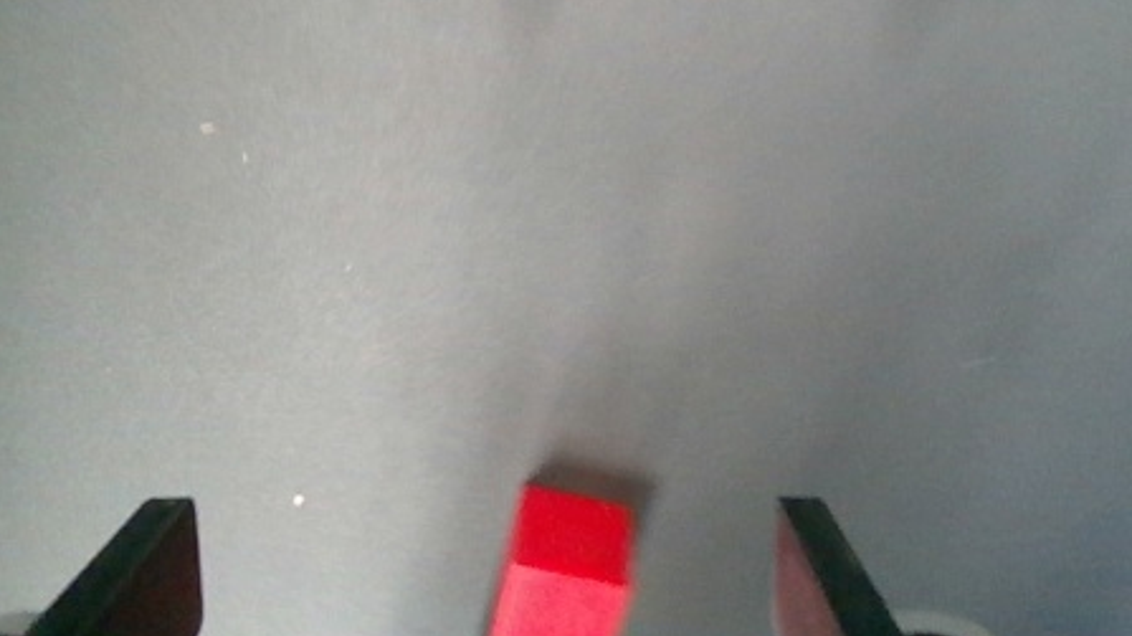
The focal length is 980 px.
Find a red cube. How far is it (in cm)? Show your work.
Location: (566, 576)
Edges: (504, 564), (630, 593)
Span in pixels = √((630 − 504)² + (593 − 564)²) = 129 px
Physical span ≈ 3.8 cm
Distance = focal length × physical span ÷ span in pixels = 980 × 3.8 ÷ 129 = 28.9 cm
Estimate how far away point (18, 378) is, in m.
0.309
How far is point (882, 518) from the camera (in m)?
0.310
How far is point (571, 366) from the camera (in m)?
0.294
